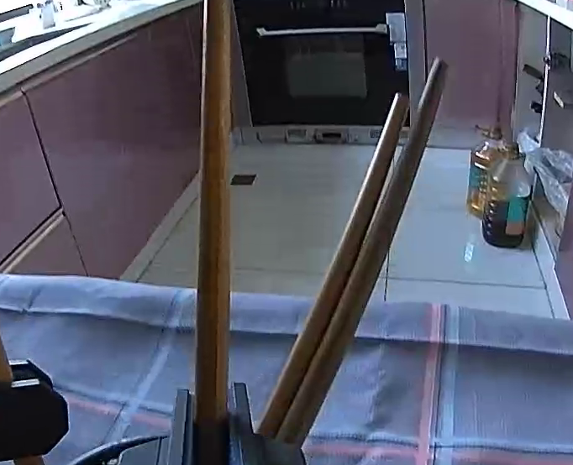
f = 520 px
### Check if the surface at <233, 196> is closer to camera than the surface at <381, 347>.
no

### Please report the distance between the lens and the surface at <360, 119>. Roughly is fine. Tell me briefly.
Depth: 2.4 m.

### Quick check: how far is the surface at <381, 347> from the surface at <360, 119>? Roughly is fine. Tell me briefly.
Close to 2.2 m.

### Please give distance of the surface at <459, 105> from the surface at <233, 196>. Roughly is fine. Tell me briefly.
Around 1.1 m.

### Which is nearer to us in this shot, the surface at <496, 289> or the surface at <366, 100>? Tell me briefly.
Looks like the surface at <496, 289>.

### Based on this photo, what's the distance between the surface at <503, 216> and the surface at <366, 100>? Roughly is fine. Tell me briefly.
Estimated: 1.0 m.

